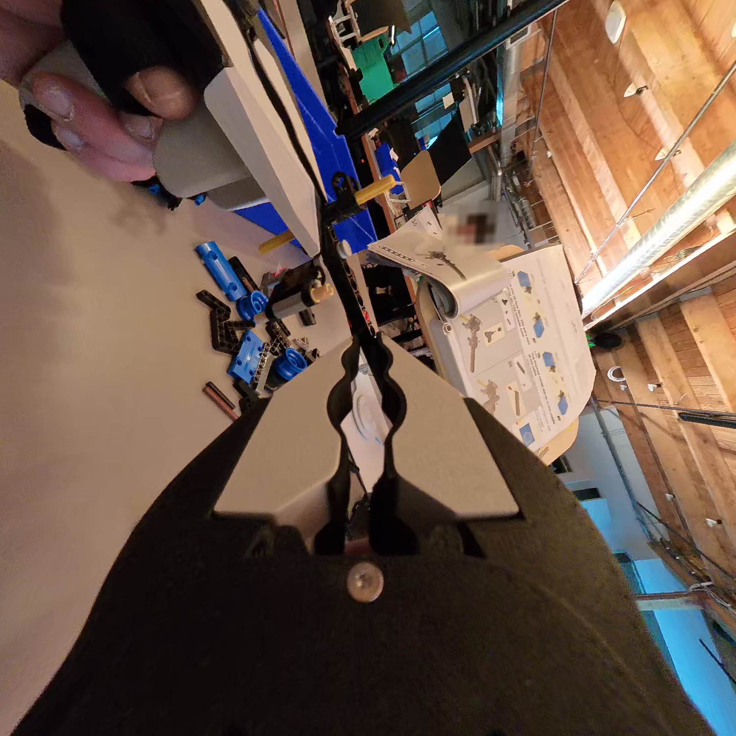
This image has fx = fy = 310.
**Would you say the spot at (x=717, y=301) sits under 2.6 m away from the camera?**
No

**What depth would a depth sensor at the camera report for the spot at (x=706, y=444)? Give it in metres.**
Approximately 4.36 m

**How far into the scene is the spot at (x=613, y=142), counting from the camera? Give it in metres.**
Approximately 3.92 m

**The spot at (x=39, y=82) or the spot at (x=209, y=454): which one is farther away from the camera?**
The spot at (x=39, y=82)

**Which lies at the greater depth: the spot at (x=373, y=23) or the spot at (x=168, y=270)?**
The spot at (x=373, y=23)

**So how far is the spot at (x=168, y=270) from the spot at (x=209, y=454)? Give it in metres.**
Approximately 0.24 m

